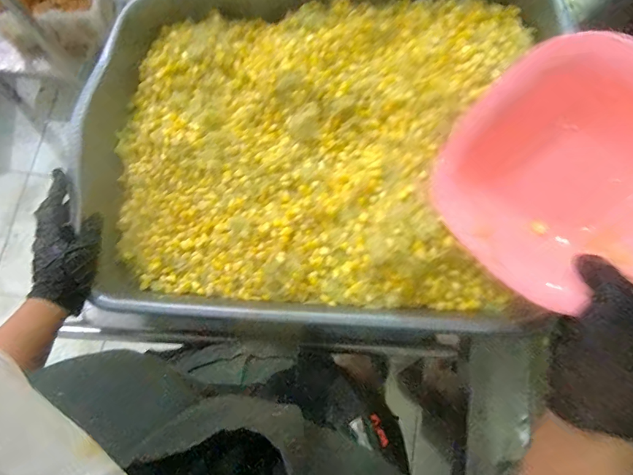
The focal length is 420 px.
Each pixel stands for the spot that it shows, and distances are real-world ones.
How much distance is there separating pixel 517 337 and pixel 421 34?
15.59 inches

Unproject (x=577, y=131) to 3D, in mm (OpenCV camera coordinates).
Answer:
(193, -79, 320)

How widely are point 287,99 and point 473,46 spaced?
23.4cm

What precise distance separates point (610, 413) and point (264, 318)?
1.241 feet

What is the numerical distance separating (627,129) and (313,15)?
0.406 meters

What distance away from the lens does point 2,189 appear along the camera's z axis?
1.411 m

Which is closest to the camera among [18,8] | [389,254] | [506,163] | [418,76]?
[506,163]

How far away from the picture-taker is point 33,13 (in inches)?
48.13

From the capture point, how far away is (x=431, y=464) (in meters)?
0.528

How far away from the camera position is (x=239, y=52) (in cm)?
58.0

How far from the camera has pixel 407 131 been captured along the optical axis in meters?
0.494

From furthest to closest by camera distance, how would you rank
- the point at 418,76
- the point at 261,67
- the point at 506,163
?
the point at 261,67 > the point at 418,76 > the point at 506,163

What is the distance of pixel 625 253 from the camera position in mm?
304

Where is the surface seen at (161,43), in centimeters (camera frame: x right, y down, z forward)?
(-22.3, -28.0, 59.4)

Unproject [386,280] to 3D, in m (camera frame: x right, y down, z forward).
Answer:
(0.075, 0.046, 0.464)

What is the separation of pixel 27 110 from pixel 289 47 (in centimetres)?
129.2

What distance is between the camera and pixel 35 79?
1365 millimetres

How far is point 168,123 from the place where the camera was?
1.864 feet

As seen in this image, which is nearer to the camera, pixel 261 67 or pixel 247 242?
pixel 247 242

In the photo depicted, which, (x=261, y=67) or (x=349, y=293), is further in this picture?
(x=261, y=67)

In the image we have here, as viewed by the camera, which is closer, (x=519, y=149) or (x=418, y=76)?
(x=519, y=149)

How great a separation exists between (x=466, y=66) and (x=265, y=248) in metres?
0.319

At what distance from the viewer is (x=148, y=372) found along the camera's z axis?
305mm
